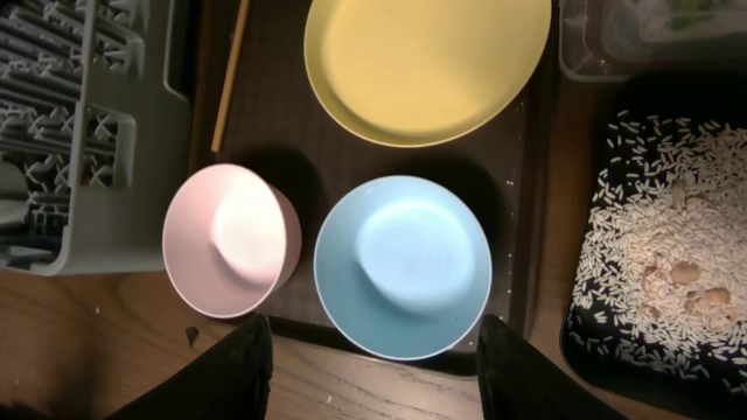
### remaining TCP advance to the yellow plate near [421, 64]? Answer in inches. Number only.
9.7

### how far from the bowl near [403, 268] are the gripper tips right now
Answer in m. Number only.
0.199

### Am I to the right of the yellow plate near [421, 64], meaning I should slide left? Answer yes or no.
no

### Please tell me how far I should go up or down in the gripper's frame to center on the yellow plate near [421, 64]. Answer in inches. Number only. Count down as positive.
-2.0

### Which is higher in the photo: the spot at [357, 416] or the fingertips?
the fingertips

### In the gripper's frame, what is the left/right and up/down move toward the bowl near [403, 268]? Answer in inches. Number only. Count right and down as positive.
[1.0, 3.6]

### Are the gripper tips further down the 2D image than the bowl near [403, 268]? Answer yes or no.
yes

